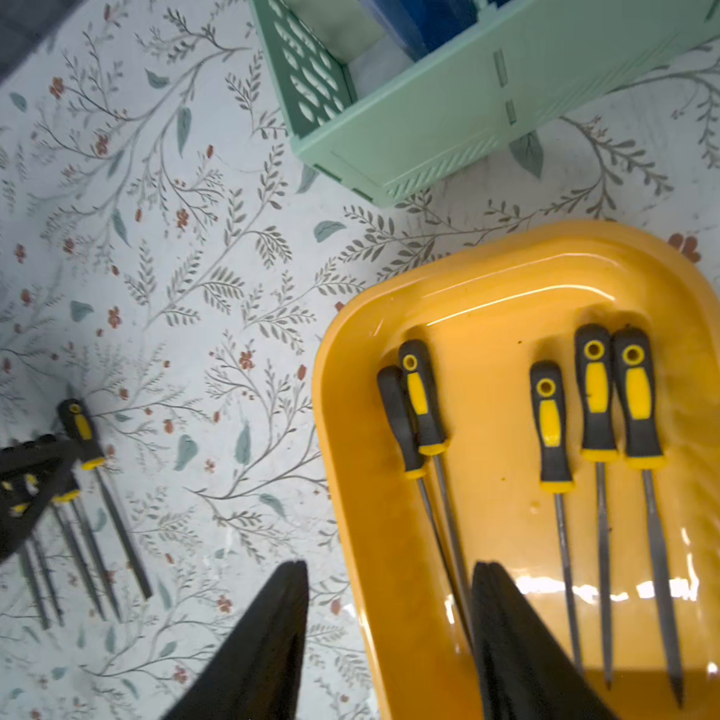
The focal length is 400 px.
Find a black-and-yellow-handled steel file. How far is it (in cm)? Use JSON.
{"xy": [592, 338], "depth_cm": 19.3}
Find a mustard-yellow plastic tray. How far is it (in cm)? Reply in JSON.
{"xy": [496, 306], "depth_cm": 22.2}
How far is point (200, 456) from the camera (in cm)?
32.0
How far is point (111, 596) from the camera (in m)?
0.37
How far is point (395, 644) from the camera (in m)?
0.20
